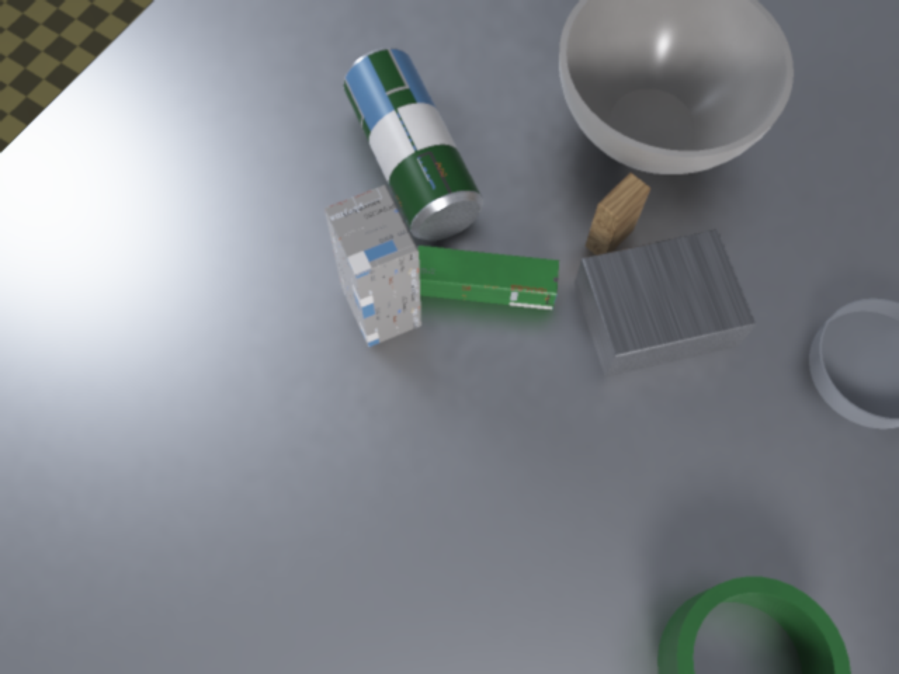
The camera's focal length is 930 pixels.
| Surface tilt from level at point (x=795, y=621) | 90° |
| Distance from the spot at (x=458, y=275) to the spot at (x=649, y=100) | 8.4 inches |
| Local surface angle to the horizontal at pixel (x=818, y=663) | 90° |
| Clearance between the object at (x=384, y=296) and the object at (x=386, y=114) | 0.8 inches |
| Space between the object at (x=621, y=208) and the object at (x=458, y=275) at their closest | 1.2 inches |
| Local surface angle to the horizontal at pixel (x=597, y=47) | 58° |
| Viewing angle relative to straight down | 22° |
